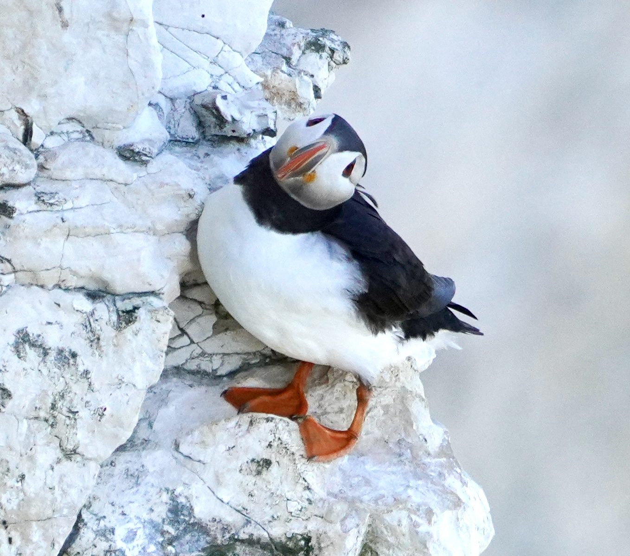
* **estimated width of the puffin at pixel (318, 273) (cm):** 13
